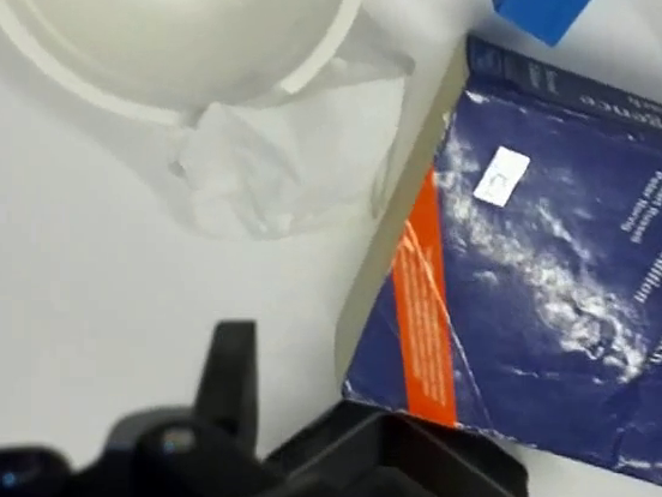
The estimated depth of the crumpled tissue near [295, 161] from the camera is 37.5 cm.
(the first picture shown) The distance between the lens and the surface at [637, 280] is 39.1 cm.
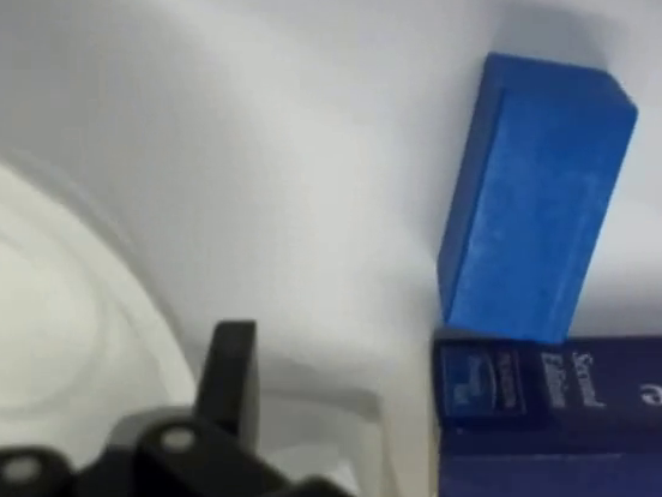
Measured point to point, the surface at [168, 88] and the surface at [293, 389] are 9.4 cm apart.
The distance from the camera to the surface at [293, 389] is 25.8 cm.
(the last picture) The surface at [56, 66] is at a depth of 22.6 cm.
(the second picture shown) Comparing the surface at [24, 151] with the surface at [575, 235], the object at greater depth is the surface at [24, 151].
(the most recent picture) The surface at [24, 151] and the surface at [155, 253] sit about 4.4 cm from each other.
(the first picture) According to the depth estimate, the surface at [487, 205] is 37.5 cm from the camera.
